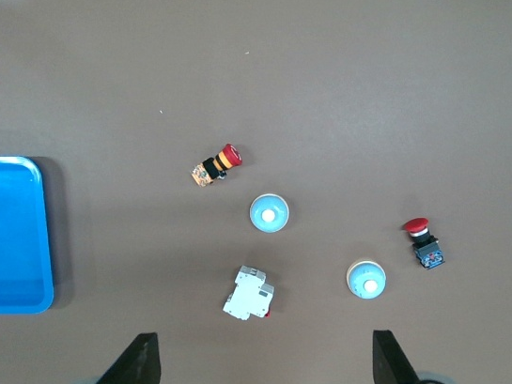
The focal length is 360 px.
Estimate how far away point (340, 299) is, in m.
0.622
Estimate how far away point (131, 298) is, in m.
0.631
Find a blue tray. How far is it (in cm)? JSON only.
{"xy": [19, 265], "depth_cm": 62.5}
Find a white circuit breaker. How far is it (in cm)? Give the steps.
Pixel: (251, 298)
Edge pixels: (241, 320), (261, 271)
Apparent span = √((261 − 241)² + (320 − 271)²) = 53 px
True span ≈ 8.4 cm
Distance from the camera = focal length × true span / apparent span = 360 × 8.4 / 53 = 57.1 cm
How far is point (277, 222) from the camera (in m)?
0.570
